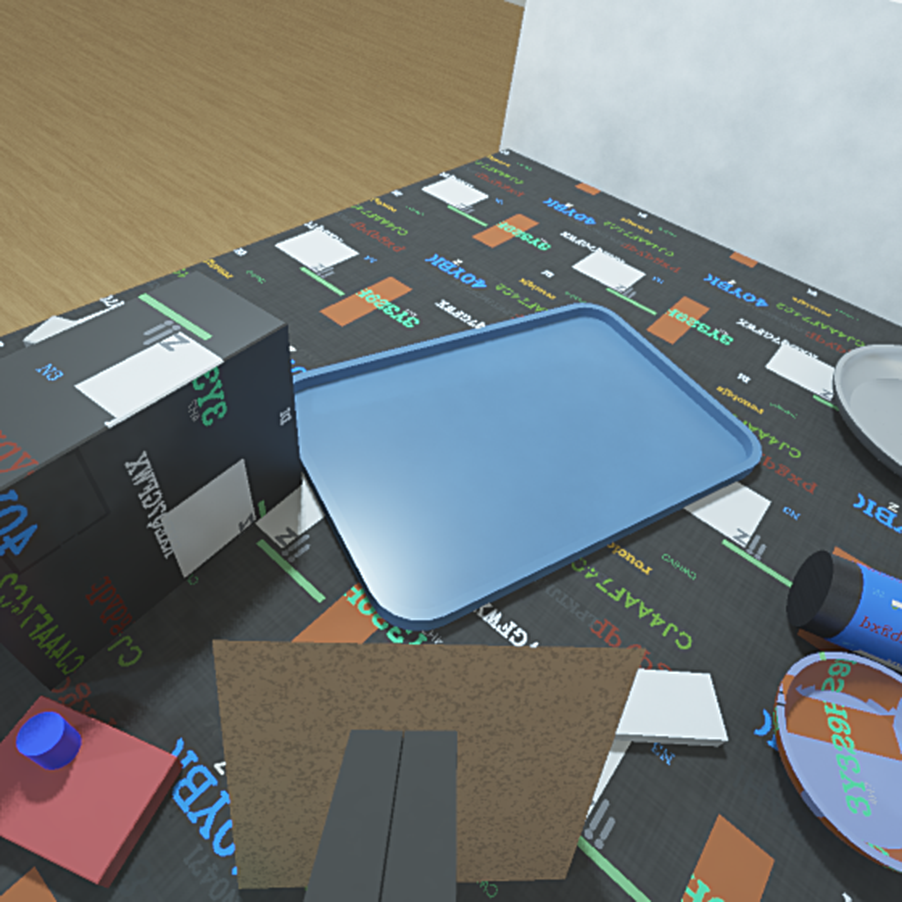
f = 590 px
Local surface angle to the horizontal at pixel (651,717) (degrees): 0
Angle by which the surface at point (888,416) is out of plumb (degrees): 90
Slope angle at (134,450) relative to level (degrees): 90
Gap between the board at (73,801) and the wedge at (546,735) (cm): 3
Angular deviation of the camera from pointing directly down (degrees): 43
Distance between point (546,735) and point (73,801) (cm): 18
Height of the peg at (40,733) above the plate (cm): 2
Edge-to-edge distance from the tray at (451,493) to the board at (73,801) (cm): 10
